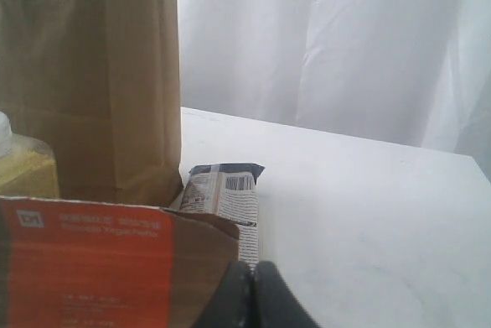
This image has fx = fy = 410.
Q1. If a tag for the gripper must sit beside it facing the bottle at pixel (15, 164), should it go on the gripper's left or right side?
A1. left

Q2. Is more or less of the bag at pixel (80, 71) found on the photo's left half than on its right half?
A2. more

